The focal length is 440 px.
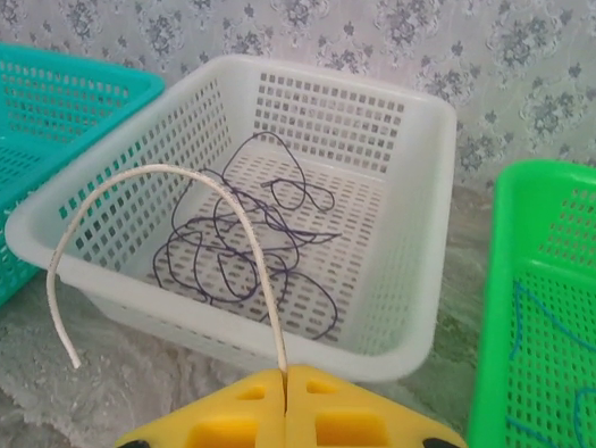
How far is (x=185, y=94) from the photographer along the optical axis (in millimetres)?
423

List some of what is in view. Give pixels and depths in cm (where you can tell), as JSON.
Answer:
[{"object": "blue cable", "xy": [556, 325]}, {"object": "whitish cable", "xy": [159, 168]}, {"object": "white basket", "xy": [414, 292], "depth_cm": 26.5}]

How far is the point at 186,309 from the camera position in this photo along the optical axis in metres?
0.231

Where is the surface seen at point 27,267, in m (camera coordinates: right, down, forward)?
(-0.212, 0.034, 0.337)

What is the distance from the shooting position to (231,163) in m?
0.507

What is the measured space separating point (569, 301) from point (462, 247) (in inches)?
4.01

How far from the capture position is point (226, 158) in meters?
0.507

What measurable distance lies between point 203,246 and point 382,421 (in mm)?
345

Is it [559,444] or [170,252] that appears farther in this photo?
[170,252]

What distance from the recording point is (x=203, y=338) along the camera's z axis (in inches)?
11.27

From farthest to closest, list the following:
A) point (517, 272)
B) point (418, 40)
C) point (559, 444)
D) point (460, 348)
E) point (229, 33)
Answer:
1. point (229, 33)
2. point (418, 40)
3. point (517, 272)
4. point (460, 348)
5. point (559, 444)

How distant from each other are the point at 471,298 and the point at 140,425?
290mm

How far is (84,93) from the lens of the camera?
0.449 metres

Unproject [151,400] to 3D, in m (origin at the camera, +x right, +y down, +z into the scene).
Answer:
(-0.100, 0.121, 0.298)

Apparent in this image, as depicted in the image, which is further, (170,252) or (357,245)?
(357,245)

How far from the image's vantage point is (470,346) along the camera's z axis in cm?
36.2

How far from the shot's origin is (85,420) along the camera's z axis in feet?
0.928

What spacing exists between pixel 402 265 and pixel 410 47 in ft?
0.899
